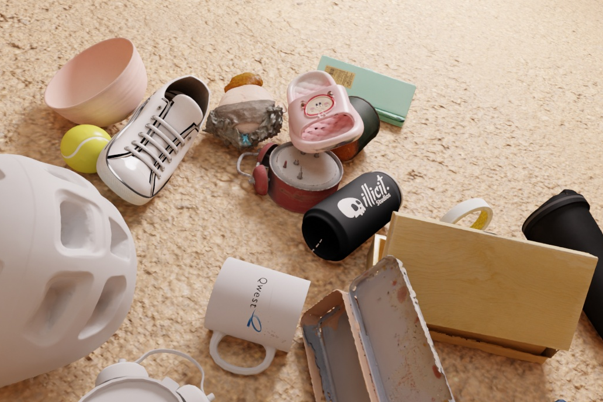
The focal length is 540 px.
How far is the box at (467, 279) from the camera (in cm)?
67.4
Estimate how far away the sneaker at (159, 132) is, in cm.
74.0
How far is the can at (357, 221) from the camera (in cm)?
74.8
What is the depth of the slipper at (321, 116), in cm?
80.8
